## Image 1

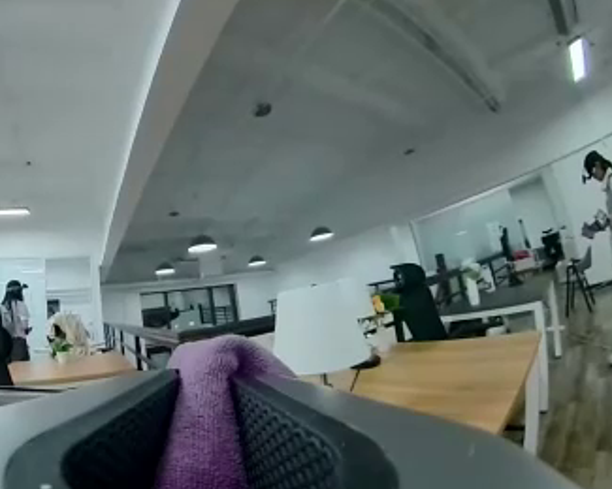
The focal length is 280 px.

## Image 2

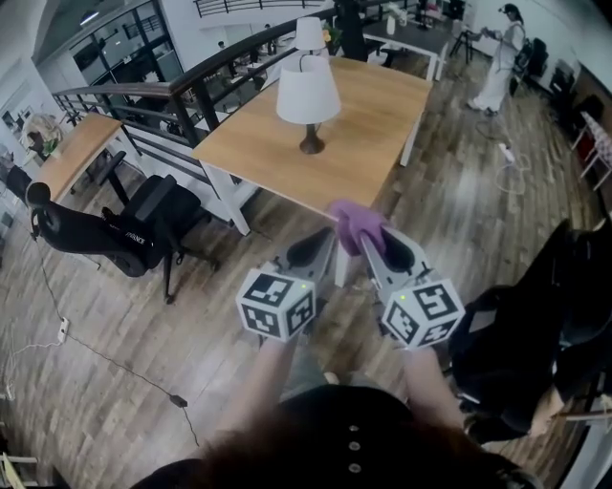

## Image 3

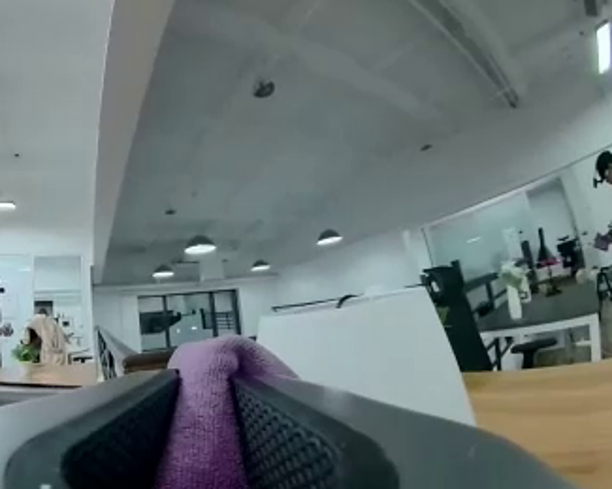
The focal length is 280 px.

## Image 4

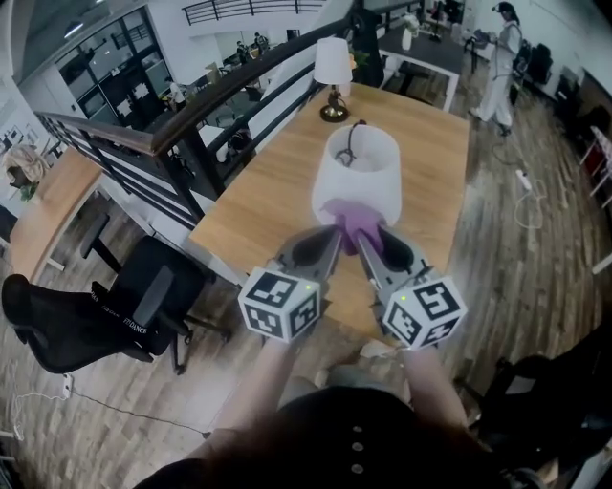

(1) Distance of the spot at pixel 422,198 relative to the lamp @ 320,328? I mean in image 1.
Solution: About 6.60 m
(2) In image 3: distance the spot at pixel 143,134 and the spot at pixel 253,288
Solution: About 4.84 m
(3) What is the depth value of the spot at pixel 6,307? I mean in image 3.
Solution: About 3.03 m
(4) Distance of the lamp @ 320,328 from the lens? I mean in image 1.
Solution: About 0.59 m
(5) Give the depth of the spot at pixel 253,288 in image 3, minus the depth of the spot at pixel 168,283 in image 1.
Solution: 1.10 m
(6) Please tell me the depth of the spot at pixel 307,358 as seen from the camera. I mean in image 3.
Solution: About 0.19 m
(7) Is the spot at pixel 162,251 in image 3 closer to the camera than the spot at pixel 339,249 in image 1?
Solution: Yes
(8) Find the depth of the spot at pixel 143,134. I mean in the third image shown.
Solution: About 3.27 m
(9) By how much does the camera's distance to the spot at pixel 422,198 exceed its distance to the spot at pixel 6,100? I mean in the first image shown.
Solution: About 4.68 m
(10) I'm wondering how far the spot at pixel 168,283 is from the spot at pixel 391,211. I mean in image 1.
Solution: About 5.57 m
